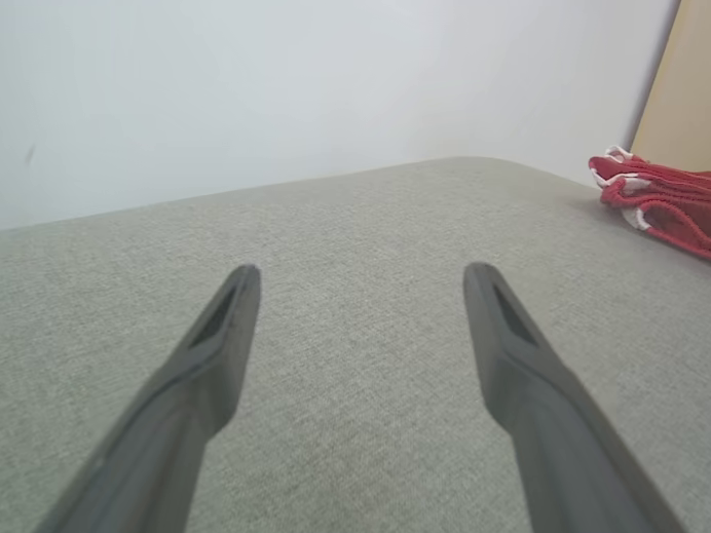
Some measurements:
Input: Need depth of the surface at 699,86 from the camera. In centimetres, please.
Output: roughly 102.7 cm
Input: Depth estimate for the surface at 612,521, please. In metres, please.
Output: roughly 0.062 m
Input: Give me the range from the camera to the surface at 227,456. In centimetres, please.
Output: roughly 15.1 cm
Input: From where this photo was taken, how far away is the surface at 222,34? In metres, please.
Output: roughly 0.498 m
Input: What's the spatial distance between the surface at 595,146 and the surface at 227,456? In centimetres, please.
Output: roughly 116.9 cm
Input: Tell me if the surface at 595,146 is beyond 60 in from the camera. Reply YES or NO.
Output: NO
